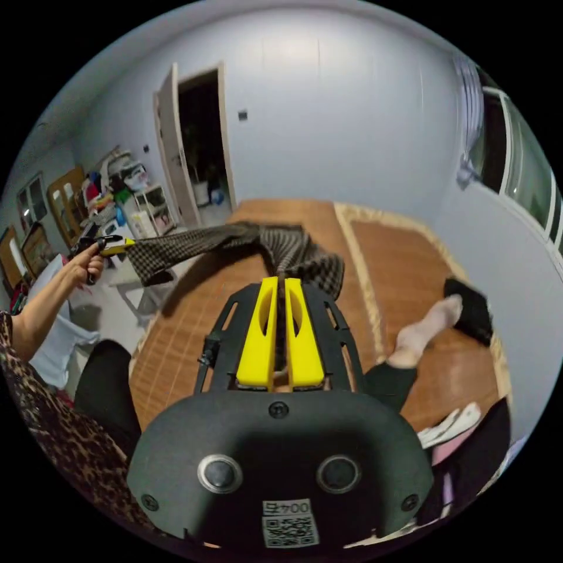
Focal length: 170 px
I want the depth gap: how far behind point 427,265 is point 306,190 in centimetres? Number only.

96.9

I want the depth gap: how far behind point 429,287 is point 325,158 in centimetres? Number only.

77.2

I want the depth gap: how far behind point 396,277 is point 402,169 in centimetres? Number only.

55.3

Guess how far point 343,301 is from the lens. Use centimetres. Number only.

59.3

